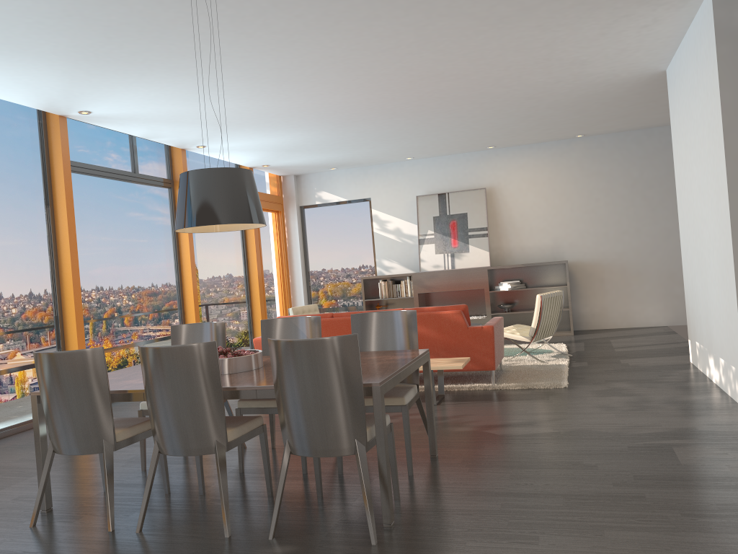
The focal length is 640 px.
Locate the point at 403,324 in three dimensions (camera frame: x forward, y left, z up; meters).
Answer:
(4.44, -0.24, -0.37)

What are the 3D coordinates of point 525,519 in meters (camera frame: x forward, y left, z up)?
(3.09, -0.76, -1.20)

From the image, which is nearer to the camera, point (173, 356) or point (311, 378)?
point (311, 378)

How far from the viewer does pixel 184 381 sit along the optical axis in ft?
10.6

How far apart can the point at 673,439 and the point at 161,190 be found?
6874 mm

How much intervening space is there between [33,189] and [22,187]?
0.14 meters

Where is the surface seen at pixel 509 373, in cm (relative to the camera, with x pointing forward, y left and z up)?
(691, -151, -110)

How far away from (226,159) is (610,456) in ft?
24.7

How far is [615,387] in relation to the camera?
5.89 metres

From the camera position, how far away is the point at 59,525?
353cm

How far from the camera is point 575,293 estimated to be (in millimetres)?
10536

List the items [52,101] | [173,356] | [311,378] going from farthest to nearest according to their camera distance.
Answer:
[52,101], [173,356], [311,378]

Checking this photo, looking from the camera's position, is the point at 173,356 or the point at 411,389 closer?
the point at 173,356

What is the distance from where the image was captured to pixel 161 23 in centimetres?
458

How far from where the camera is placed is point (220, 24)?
468 cm

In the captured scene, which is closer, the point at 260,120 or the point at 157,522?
the point at 157,522

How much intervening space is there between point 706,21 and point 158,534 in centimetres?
522

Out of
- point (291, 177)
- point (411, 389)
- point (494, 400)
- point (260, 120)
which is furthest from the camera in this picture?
point (291, 177)

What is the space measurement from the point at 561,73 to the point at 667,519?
4.97m

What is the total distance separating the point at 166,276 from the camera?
28.0 feet

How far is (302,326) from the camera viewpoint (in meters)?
4.70

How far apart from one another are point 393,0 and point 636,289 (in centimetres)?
741

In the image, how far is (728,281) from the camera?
4.95 meters
